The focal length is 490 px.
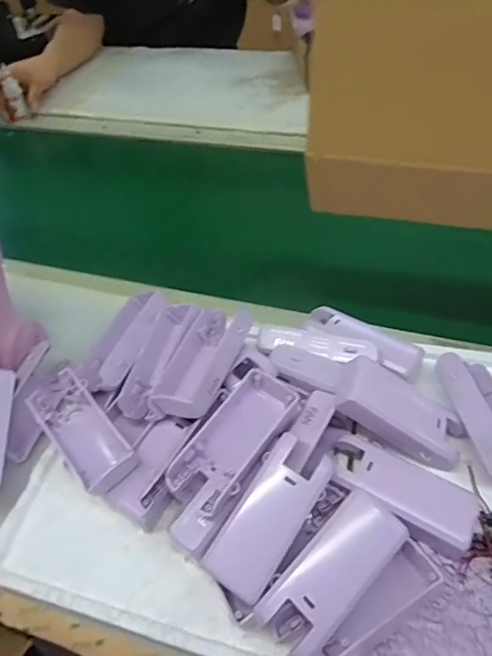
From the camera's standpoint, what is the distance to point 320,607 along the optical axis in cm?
31.0

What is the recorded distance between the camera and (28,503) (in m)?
0.40

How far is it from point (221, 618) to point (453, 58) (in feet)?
1.74

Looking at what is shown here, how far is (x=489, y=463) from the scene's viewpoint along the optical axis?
0.38 meters

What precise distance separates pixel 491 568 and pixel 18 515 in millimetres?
356

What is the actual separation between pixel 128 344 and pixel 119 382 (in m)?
0.04

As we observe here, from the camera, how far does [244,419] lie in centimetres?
39.6

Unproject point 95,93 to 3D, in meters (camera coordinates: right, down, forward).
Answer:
(-0.282, -0.439, 0.895)

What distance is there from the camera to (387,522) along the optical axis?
33.5 cm

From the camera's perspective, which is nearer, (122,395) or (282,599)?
(282,599)

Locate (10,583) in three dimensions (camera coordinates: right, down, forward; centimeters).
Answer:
(-17.5, 18.9, 36.4)

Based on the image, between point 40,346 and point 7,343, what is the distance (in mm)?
34

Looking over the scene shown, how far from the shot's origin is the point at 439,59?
1.589ft

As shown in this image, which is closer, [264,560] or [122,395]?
[264,560]

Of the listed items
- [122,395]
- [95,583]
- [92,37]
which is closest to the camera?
[95,583]

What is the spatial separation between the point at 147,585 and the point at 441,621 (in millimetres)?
204

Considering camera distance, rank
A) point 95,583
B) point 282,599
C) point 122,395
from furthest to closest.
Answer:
point 122,395 → point 95,583 → point 282,599

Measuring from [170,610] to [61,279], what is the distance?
15.04 inches

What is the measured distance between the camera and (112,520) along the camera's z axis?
39.8 cm

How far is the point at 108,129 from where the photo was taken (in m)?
0.81

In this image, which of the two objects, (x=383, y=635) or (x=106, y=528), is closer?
(x=383, y=635)

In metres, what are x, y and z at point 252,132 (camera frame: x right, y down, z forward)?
(0.009, -0.300, 0.742)

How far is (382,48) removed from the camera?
49.8 centimetres
